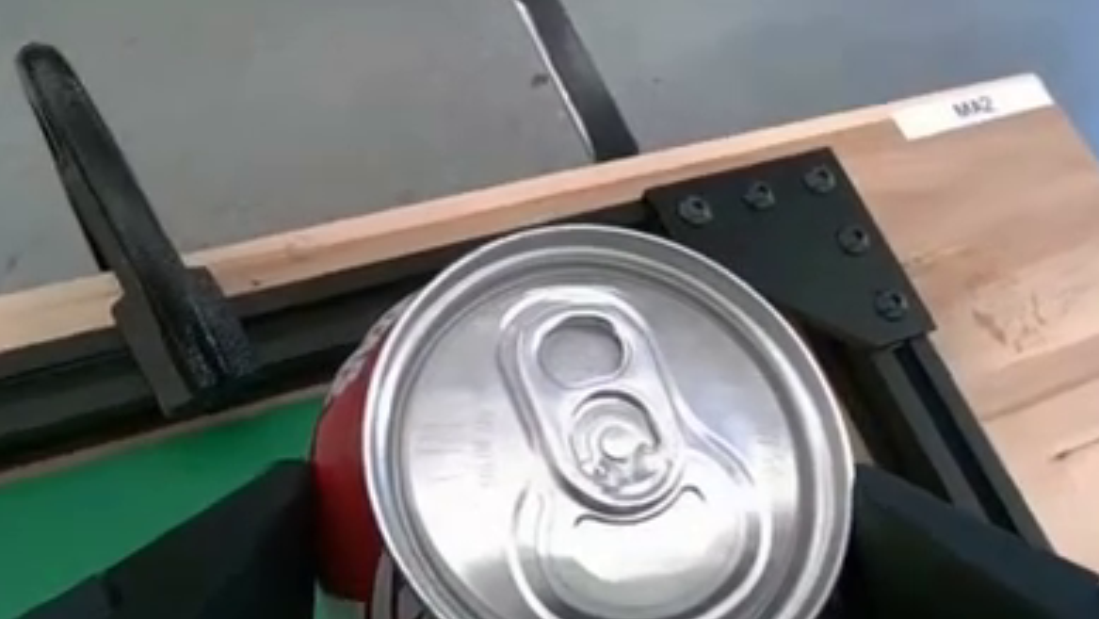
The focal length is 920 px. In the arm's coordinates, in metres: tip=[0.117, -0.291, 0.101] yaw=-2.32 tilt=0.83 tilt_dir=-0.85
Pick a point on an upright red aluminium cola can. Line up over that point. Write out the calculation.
Upright red aluminium cola can: at (580, 498)
Where the gripper would land: (579, 502)
Offset right in the picture: about -0.003 m
Offset up in the picture: about -0.004 m
Picture right, in the arm's axes = (cos(yaw), sin(yaw)) = (cos(-2.32), sin(-2.32)) = (-0.681, -0.732)
Picture up, in the arm's axes = (-sin(yaw), cos(yaw)) = (0.732, -0.681)
Move = offset right * picture right + offset up * picture up = -0.003 * (-0.681, -0.732) + (-0.004) * (0.732, -0.681) = (-0.001, 0.005) m
Goal = tip + move = (0.117, -0.291) + (-0.001, 0.005) = (0.116, -0.286) m
Distance to move = sqrt((-0.001)^2 + 0.005^2) = 0.005 m
Lined up before the move (within 0.02 m)? 0.005 < 0.02, so yes
